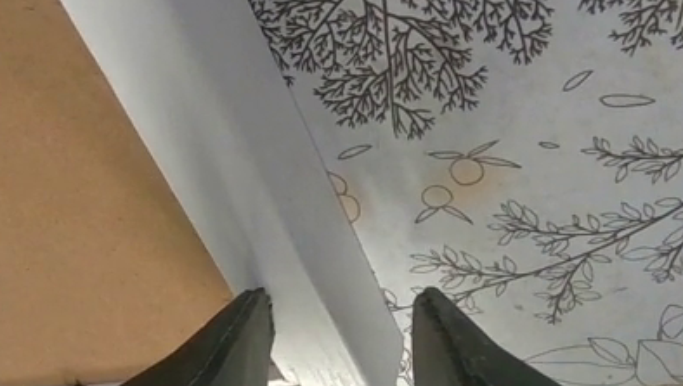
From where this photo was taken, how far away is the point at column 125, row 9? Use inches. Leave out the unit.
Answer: 4.7
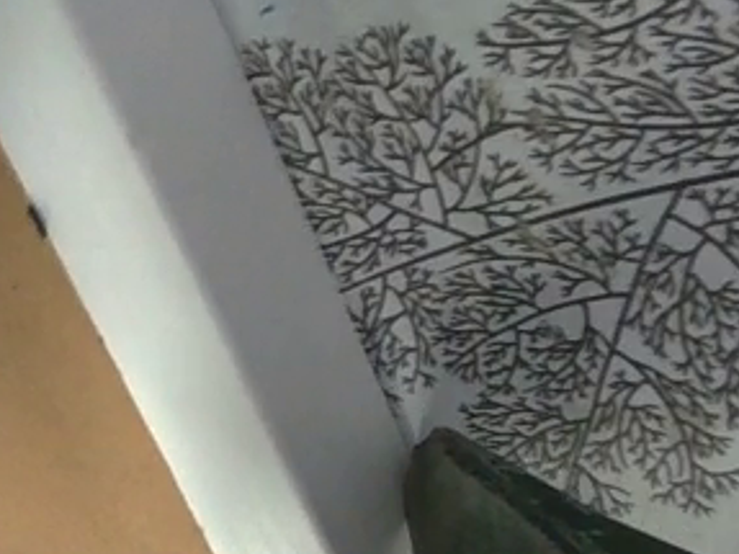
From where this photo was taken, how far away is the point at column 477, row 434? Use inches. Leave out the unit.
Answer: 6.0
